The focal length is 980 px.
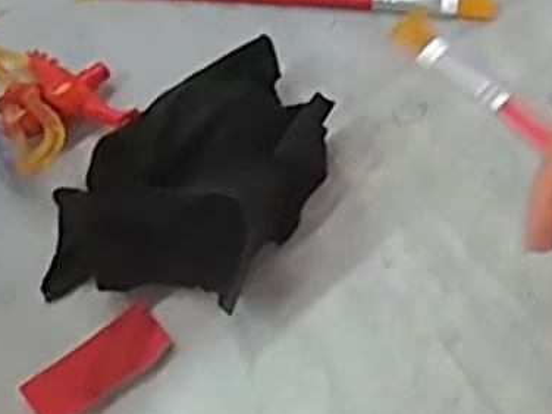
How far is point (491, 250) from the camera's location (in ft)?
1.021

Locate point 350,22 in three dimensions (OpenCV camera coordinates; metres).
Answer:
(0.027, -0.067, 0.353)

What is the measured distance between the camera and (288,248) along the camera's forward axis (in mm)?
321

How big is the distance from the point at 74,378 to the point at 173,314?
1.36 inches

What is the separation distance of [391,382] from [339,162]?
7.7 centimetres

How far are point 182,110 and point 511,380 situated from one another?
132mm

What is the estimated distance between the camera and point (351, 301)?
31.0 cm

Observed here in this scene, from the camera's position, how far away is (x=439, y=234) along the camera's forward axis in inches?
12.44

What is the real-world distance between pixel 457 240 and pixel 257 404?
0.081 meters

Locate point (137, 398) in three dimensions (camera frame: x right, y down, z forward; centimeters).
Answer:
(-4.1, 5.7, 30.3)

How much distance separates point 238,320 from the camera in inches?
12.26

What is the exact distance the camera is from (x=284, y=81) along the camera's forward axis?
344 mm

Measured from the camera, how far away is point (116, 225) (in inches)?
12.02

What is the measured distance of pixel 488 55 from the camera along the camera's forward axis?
1.122ft

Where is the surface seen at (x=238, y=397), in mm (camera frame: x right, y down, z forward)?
(-11, 57, 300)

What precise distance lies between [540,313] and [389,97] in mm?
92

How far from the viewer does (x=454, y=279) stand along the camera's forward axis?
1.012ft

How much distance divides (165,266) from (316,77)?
88 millimetres
